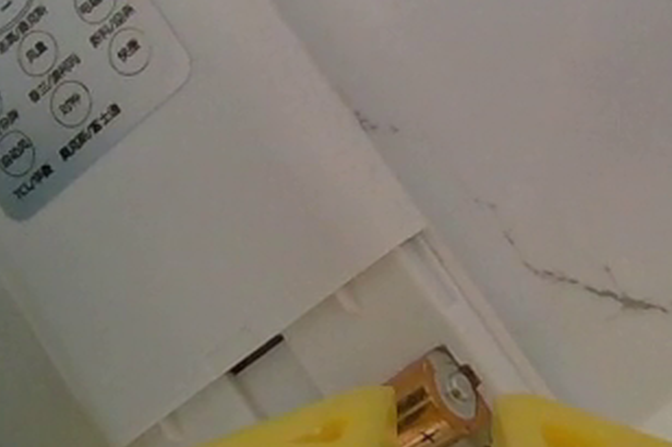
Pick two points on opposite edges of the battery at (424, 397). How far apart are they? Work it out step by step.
Actual span ≈ 1.1 cm
Endpoints: (408, 365), (450, 446)
Apparent span = √((450 − 408)² + (446 − 365)²) = 91 px
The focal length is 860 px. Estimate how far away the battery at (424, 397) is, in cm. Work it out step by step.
Depth = focal length × actual span ÷ apparent span = 860 × 1.1 ÷ 91 = 10.4 cm
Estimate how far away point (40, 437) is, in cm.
13.6
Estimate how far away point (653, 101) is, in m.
0.111
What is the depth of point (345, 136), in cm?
10.6
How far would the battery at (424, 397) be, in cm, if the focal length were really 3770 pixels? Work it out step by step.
Depth = focal length × actual span ÷ apparent span = 3770 × 1.1 ÷ 91 = 45.6 cm
